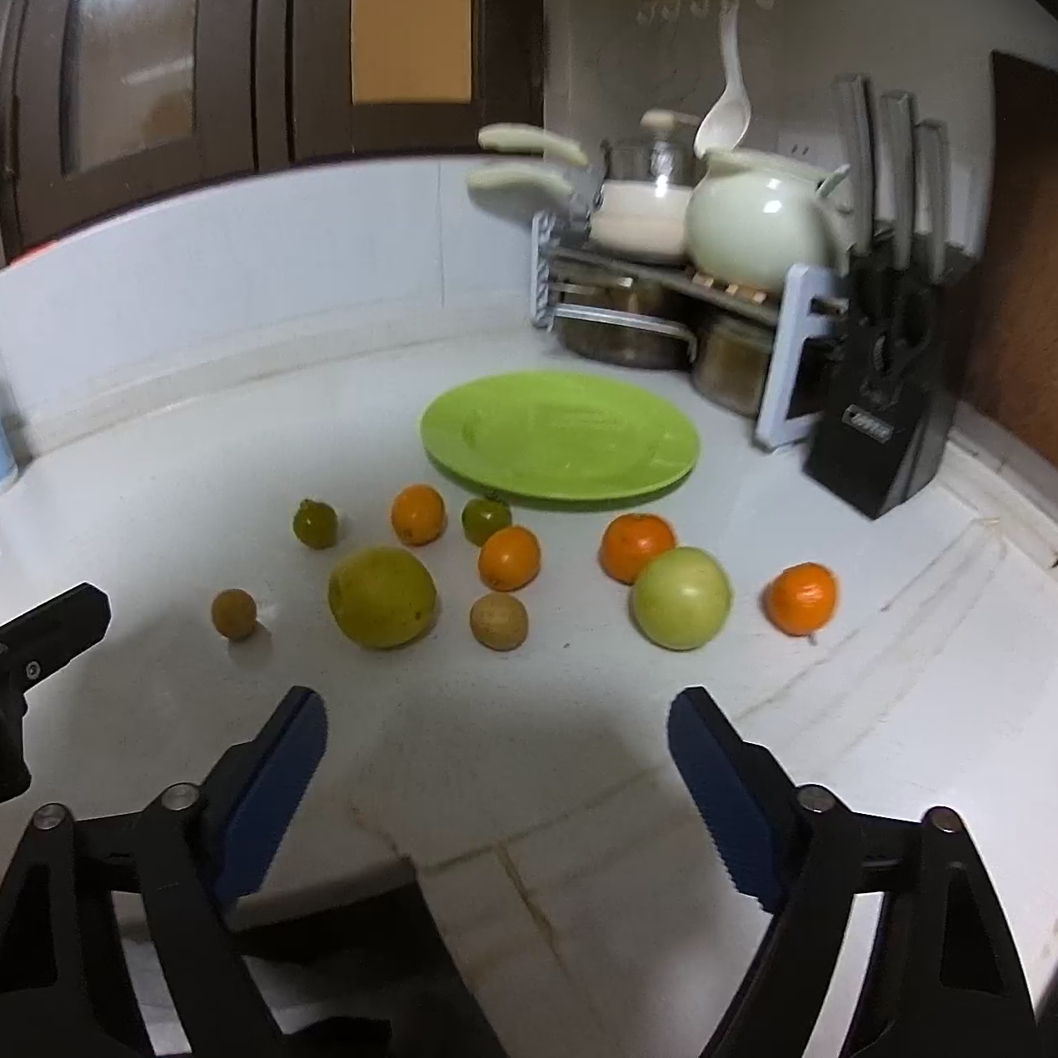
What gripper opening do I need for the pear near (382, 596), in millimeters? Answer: 49 mm
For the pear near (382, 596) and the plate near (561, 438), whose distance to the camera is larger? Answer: the plate
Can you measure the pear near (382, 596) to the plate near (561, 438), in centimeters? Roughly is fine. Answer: 24 cm
